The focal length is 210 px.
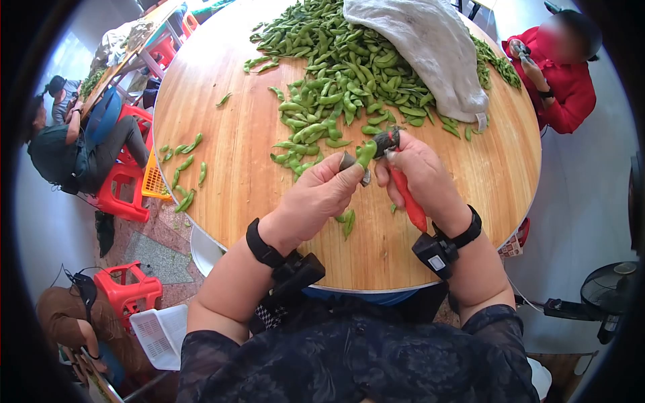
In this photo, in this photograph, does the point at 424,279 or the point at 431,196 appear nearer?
the point at 431,196

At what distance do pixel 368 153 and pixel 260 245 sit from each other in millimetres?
164

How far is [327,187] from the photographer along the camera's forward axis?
21.3 cm

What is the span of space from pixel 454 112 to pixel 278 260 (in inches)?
15.54

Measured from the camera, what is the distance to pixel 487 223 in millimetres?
301

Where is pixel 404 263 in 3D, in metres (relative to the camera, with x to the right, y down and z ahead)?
(0.113, 0.091, 0.290)

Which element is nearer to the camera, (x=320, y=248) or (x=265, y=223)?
(x=265, y=223)

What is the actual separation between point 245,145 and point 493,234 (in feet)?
1.582

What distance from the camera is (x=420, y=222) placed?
0.800 feet

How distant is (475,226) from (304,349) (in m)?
0.257

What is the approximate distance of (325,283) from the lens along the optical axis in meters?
0.285

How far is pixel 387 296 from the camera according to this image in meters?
0.413

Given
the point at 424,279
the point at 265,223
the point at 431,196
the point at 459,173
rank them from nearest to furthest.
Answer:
1. the point at 431,196
2. the point at 265,223
3. the point at 424,279
4. the point at 459,173

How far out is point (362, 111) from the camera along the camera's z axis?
327 mm

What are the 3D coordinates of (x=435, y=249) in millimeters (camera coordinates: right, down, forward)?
(125, 54, 219)

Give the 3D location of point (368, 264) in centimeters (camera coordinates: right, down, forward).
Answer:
(5.6, 8.9, 29.1)

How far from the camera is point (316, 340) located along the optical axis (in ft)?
0.710

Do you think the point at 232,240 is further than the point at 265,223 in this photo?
Yes

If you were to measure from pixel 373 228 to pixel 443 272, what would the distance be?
12.1 centimetres

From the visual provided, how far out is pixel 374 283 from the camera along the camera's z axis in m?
0.286

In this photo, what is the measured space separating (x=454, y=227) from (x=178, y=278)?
1452 millimetres

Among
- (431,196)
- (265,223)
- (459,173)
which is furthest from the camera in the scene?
(459,173)

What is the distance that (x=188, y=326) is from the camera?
20.4 cm
